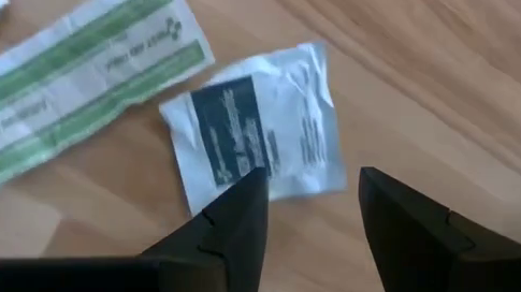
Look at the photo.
| end effector aim correction toward the green-white strip at (x=66, y=88) | Left: 0.081 m / up: 0.027 m. |
| the green-white strip at (x=66, y=88) distance from lens | 0.110 m. |
